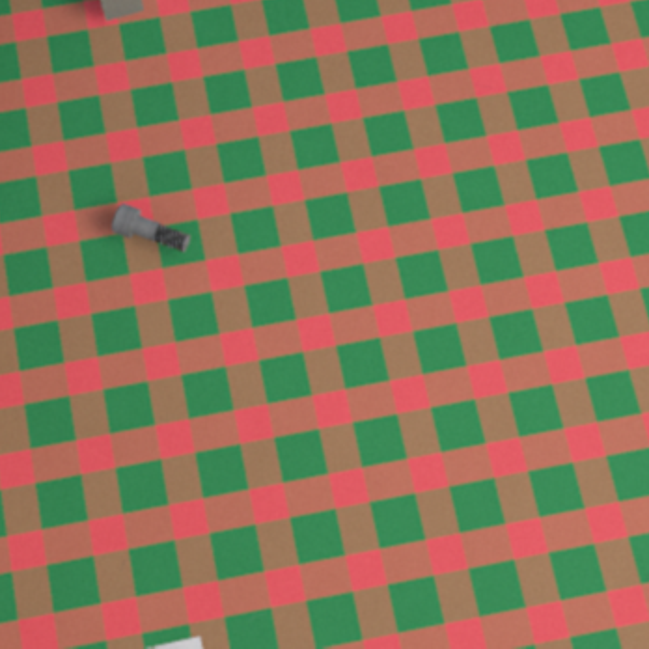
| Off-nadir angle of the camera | 14 degrees |
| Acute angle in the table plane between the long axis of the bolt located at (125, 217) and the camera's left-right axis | 21 degrees |
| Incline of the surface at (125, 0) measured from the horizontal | 89 degrees |
